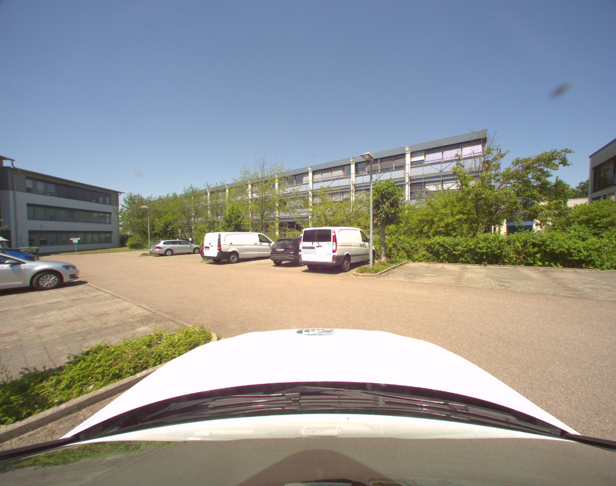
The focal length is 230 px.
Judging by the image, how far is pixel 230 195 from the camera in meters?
32.1

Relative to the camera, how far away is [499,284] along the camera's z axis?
6695 millimetres

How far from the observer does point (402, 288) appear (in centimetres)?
650

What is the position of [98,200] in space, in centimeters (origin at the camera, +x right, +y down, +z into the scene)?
(-3468, -652, 3739)

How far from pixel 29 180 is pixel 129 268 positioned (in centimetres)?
2963

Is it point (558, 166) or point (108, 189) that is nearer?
point (558, 166)

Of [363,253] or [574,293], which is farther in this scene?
[363,253]

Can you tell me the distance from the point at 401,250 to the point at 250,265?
27.7 ft

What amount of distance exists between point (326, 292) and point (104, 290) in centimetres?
715

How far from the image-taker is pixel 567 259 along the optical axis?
9.08 metres

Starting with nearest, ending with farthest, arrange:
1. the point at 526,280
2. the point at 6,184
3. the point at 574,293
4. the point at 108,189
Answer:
the point at 574,293 < the point at 526,280 < the point at 6,184 < the point at 108,189

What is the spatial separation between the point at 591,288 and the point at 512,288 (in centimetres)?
193

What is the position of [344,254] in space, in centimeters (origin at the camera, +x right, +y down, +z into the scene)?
(141, 57, 992)

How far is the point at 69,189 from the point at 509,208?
163ft

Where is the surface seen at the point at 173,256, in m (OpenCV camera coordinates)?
(-12.61, 1.33, 20.87)

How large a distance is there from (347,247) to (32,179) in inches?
1604

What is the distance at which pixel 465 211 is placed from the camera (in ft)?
38.5

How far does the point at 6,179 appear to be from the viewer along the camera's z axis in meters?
25.8

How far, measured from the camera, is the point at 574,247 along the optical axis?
28.7 feet

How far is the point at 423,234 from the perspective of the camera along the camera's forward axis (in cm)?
1297

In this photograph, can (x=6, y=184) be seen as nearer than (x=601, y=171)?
No

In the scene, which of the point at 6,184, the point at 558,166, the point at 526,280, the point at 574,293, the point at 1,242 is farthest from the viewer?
the point at 6,184

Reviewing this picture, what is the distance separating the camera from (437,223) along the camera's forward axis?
11955mm
